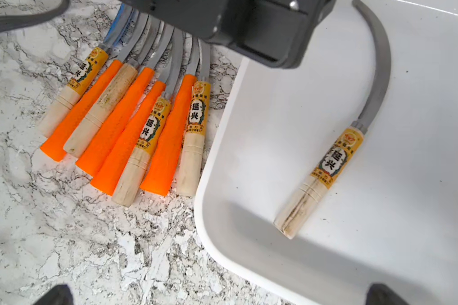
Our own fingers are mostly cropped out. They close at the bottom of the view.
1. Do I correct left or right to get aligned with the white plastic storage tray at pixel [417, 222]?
right
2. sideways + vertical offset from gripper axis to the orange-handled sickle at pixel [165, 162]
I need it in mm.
54 left / 98 down
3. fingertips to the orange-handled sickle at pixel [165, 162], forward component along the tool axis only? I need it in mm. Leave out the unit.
235
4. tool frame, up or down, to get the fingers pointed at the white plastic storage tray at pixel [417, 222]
down
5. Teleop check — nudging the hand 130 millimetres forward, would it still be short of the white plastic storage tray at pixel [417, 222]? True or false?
True.
